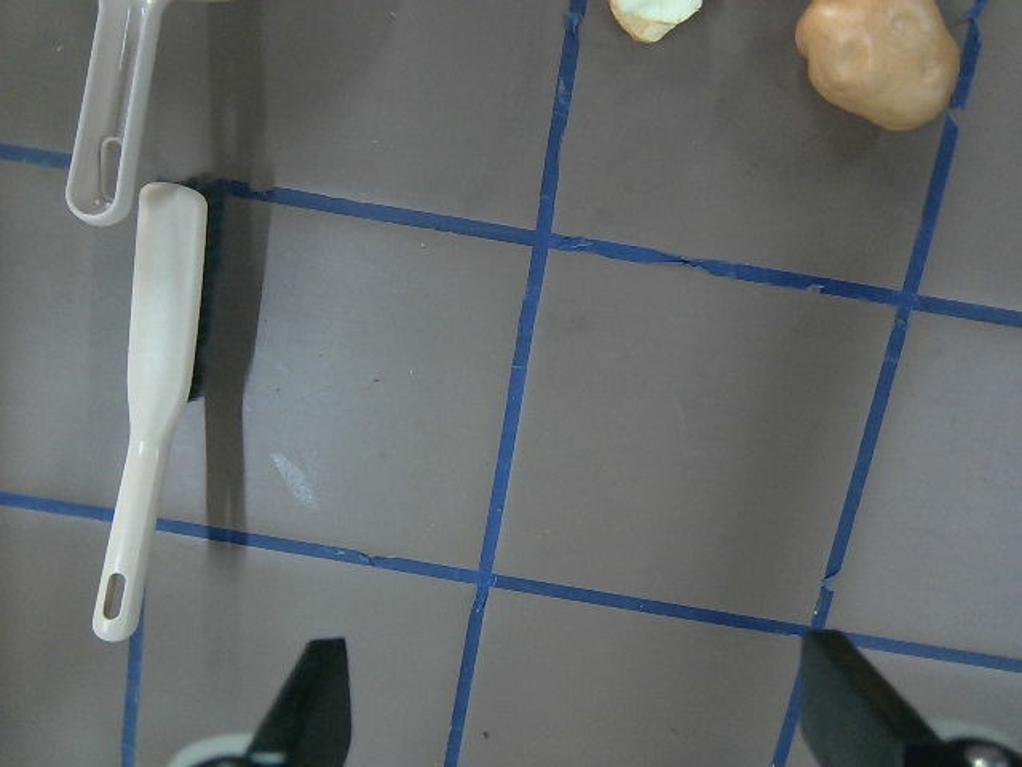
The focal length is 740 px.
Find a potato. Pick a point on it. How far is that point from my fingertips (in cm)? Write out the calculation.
Where the fingertips would meet: pixel (568, 651), depth ≈ 16.0 cm
Potato: pixel (879, 55), depth ≈ 40.1 cm
Forward = object depth - fingertip depth = 40.1 - 16.0 = 24.1 cm
Right of the fingertips ≈ 18.6 cm
Down from the fingertips ≈ -23.5 cm
Straight-line distance = √(forward² + right² + down²) = √(24.1² + 18.6² + (-23.5)²) = 38.5 cm
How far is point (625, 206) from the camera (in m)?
0.466
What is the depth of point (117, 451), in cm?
51.7
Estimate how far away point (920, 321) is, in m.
0.473
